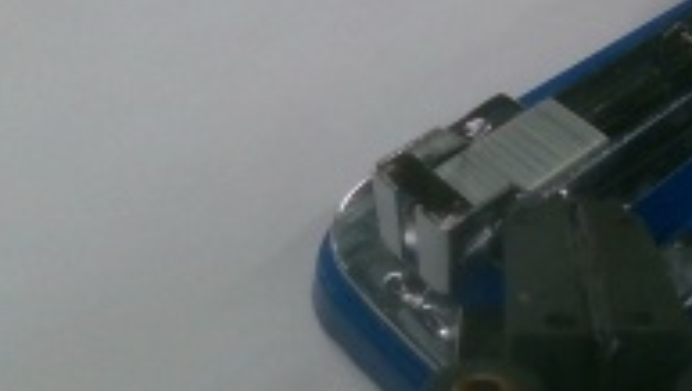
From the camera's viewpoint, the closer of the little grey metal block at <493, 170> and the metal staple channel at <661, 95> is the little grey metal block.
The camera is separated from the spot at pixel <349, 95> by seventeen centimetres.
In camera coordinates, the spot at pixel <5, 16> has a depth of twenty centimetres.
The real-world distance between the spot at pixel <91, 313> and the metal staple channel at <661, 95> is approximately ten centimetres.
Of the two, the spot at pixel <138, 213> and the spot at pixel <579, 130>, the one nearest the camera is the spot at pixel <579, 130>.
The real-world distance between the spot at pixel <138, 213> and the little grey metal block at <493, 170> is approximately nine centimetres.
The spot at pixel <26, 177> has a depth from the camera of sixteen centimetres.
